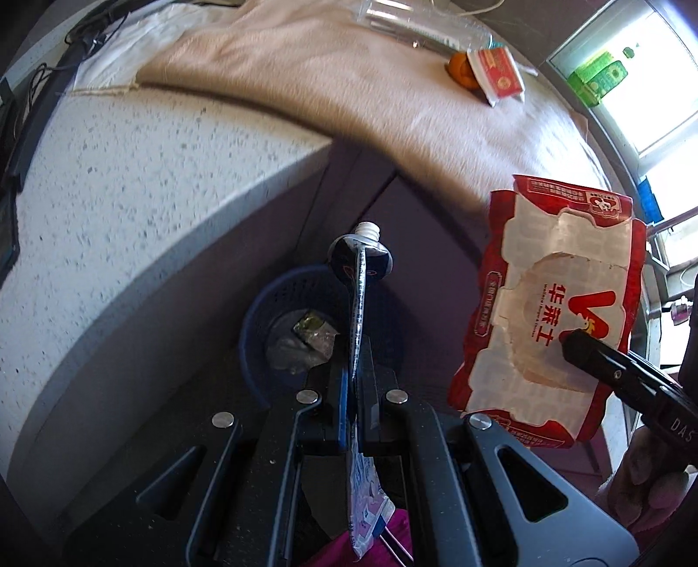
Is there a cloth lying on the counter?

Yes, a beige one.

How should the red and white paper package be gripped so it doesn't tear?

Gently, with a light pinch.

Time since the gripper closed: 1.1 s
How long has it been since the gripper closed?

It has been 1.1 s since the gripper closed.

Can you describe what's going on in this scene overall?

A black gripper is holding a flattened tube above a blue bin that has some wrappers in it. Around it is a speckled, curved counter partly covered by a beige cloth, and a second gripper on the right holds a red and white paper package. A window with a green bottle beside it is at the upper right.

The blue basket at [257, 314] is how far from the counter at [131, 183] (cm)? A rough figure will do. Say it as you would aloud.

Twenty-eight centimetres

